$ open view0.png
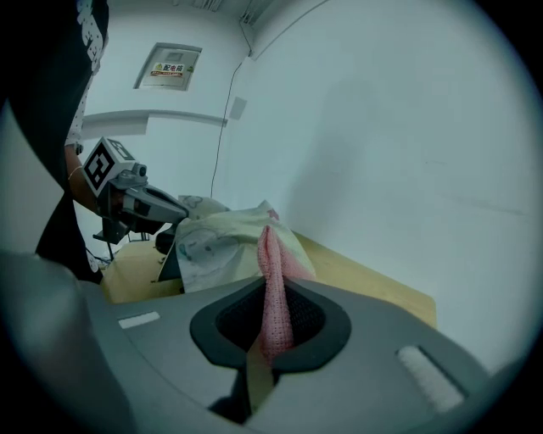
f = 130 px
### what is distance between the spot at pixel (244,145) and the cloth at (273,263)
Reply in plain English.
The real-world distance between the spot at pixel (244,145) and the cloth at (273,263) is approximately 98.2 cm.

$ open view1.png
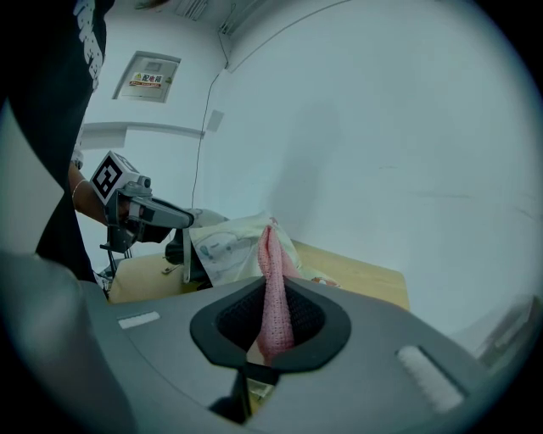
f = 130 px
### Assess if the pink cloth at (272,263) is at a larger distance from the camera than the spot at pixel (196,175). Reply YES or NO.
NO

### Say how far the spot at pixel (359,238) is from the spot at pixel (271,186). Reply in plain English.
The Euclidean distance from the spot at pixel (359,238) to the spot at pixel (271,186) measures 42.8 cm.

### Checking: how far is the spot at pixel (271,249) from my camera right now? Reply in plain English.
The spot at pixel (271,249) is at a depth of 10.6 cm.

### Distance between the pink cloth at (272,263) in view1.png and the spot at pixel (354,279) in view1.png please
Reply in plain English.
The vector from the pink cloth at (272,263) in view1.png to the spot at pixel (354,279) in view1.png has a length of 30.8 cm.

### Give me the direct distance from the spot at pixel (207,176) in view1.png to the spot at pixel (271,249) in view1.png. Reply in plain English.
The segment joining the spot at pixel (207,176) in view1.png and the spot at pixel (271,249) in view1.png has a length of 120.2 cm.

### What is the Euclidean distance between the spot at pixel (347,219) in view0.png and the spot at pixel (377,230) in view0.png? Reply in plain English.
The segment joining the spot at pixel (347,219) in view0.png and the spot at pixel (377,230) in view0.png has a length of 9.3 cm.

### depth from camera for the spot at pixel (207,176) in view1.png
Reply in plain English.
The distance from the camera to the spot at pixel (207,176) in view1.png is 107.8 cm.

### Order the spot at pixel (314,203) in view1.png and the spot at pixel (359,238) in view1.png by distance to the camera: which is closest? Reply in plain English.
Weighing the spot at pixel (314,203) in view1.png against the spot at pixel (359,238) in view1.png for camera distance, the nearer is the spot at pixel (359,238) in view1.png.

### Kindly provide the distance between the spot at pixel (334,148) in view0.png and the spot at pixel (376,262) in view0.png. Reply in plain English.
The spot at pixel (334,148) in view0.png and the spot at pixel (376,262) in view0.png sit about 35.9 cm from each other.

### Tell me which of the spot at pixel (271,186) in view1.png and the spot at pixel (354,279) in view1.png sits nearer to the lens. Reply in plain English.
Between the spot at pixel (271,186) in view1.png and the spot at pixel (354,279) in view1.png, the one more in the foreground is the spot at pixel (354,279) in view1.png.

